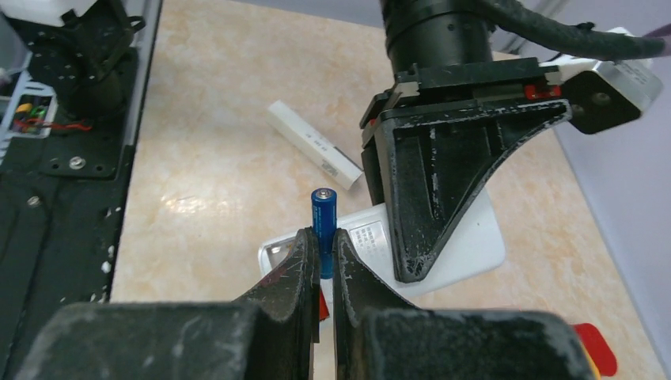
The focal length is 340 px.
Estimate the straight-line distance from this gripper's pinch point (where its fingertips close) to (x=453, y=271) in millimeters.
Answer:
79

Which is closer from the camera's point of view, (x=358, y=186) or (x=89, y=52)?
(x=89, y=52)

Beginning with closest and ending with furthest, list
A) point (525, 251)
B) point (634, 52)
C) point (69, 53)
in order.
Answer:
point (634, 52), point (69, 53), point (525, 251)

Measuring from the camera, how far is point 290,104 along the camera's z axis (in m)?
0.501

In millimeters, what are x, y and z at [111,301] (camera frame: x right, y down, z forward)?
(-218, 106, 329)

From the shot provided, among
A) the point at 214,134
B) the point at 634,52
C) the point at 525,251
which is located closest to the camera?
the point at 634,52

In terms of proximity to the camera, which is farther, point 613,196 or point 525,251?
point 613,196

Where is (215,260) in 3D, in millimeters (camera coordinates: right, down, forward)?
(-131, 75, 374)

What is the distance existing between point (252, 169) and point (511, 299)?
1.268ft

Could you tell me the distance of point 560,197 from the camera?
58.0 cm

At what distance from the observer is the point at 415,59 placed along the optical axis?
18.7 centimetres

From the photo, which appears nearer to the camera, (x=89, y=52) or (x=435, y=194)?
(x=435, y=194)

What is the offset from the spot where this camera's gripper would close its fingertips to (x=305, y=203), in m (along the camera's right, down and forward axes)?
(-0.035, -0.006, 0.287)

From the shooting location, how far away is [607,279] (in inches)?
20.76

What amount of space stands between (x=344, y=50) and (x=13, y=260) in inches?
20.44

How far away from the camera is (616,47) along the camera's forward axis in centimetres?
14.2

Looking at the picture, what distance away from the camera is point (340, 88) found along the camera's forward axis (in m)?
0.545

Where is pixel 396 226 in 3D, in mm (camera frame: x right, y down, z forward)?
(31, 17, 173)

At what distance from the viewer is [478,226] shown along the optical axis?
0.187m

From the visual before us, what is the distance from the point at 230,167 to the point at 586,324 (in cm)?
50.0

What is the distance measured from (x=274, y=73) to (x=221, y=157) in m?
0.172

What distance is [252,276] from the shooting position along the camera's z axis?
0.377m

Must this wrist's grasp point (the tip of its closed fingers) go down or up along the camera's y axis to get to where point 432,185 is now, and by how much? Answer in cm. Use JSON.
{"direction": "up", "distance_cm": 2.4}

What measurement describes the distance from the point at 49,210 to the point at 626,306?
0.767 metres

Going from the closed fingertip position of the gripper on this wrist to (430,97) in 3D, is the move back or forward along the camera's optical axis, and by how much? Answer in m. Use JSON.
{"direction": "forward", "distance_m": 0.019}

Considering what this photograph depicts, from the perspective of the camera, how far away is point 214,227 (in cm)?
38.9

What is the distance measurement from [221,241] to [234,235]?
16 mm
